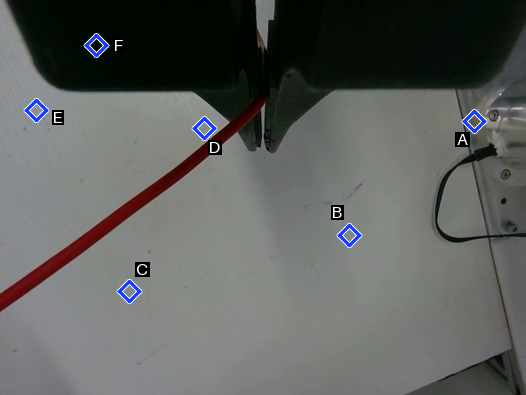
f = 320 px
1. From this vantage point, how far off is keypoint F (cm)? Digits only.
3.1
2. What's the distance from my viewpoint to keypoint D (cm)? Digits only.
28.2
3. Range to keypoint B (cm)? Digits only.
31.9
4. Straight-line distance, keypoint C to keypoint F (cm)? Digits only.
31.6
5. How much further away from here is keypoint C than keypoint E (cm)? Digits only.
4.5
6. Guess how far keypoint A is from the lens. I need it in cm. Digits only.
29.9
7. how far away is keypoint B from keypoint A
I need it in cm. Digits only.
15.7
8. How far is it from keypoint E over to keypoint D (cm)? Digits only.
13.8
